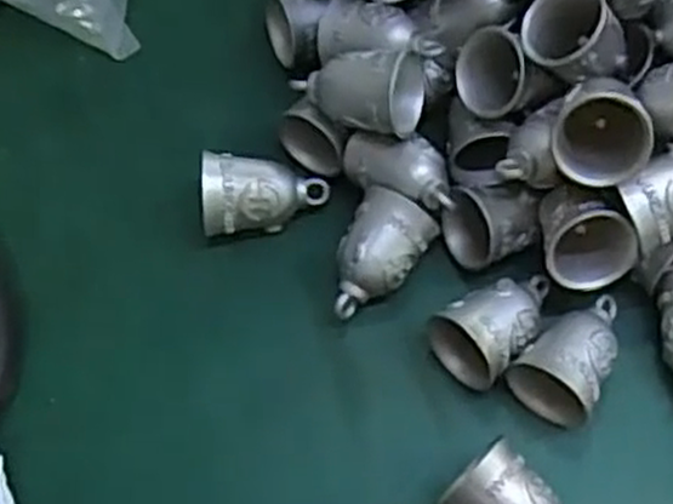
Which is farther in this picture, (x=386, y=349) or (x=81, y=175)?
(x=81, y=175)

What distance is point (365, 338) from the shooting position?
0.907 ft

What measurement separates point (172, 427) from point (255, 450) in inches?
0.98

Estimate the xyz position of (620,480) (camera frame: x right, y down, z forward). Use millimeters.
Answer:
(78, 63, 256)

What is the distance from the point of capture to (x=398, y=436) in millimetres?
265

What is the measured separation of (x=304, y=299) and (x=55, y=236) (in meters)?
0.081

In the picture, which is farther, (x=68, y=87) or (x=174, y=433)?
(x=68, y=87)

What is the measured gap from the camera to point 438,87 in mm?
295

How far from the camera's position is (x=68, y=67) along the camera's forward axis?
32.7 centimetres

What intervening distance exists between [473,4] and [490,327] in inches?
3.86

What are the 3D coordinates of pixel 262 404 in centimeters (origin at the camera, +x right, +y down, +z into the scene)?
(-2.1, 4.4, 27.2)

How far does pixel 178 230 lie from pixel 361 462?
0.303 feet

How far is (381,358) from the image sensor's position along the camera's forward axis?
0.899ft

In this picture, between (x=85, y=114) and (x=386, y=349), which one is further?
(x=85, y=114)

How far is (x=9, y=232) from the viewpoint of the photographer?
29.6 centimetres

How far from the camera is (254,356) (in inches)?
10.97

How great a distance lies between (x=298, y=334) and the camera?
28.0cm

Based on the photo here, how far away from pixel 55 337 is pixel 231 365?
0.053m

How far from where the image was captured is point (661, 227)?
0.242 m

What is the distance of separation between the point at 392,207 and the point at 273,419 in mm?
70

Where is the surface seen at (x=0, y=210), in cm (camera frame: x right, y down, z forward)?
(-10.5, -1.3, 30.0)
